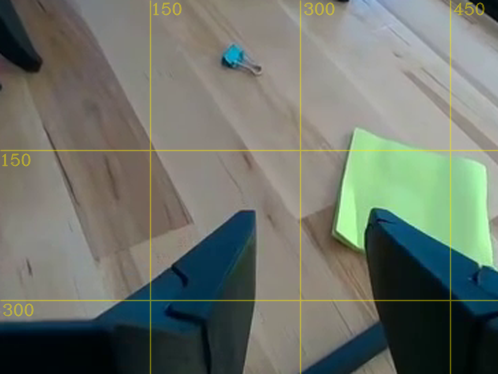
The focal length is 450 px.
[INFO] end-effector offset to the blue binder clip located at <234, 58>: 0.036m left, 0.014m up, 0.180m forward
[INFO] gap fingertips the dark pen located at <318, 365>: 0.084m
